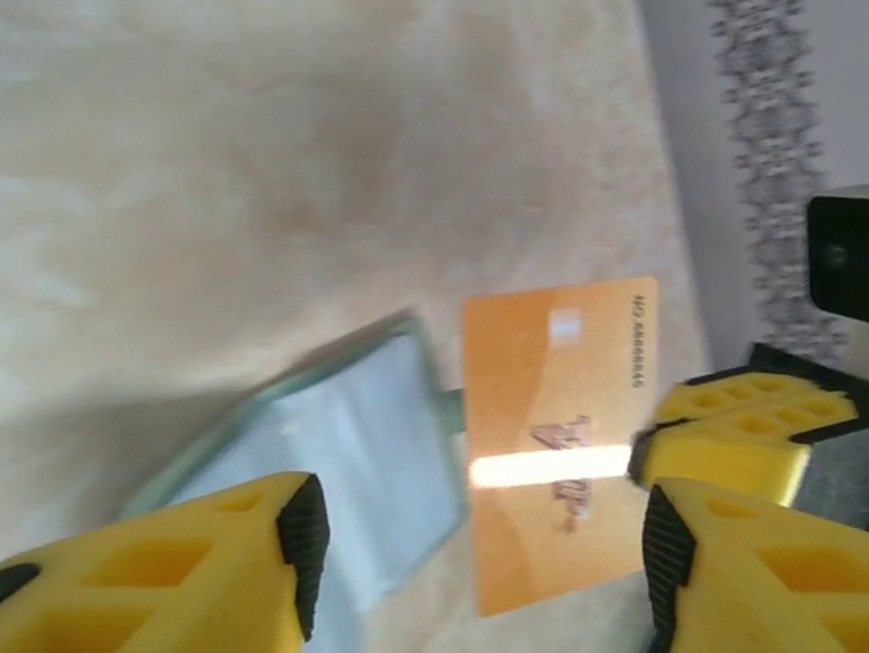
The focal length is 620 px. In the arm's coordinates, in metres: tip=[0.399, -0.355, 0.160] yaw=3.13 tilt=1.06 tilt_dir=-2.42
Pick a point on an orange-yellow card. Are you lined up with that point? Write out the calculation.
Orange-yellow card: pixel (561, 359)
Going straight down, the gripper lands at: (94, 443)
Offset right in the picture ≈ 0.057 m
Offset up in the picture ≈ 0.025 m
Picture right, in the arm's axes = (cos(yaw), sin(yaw)) = (cos(3.13), sin(3.13)) = (-1.000, 0.012)
Picture up, in the arm's axes = (-sin(yaw), cos(yaw)) = (-0.012, -1.000)
Move = offset right × picture right + offset up × picture up = 0.057 × (-1.000, 0.012) + 0.025 × (-0.012, -1.000) = (-0.057, -0.024) m
Goal = tip + move = (0.399, -0.355) + (-0.057, -0.024) = (0.342, -0.379) m
Distance to move = √((-0.057)² + (-0.024)²) = 0.062 m
Lined up (within 0.02 m)? 0.062 ≥ 0.02, so no
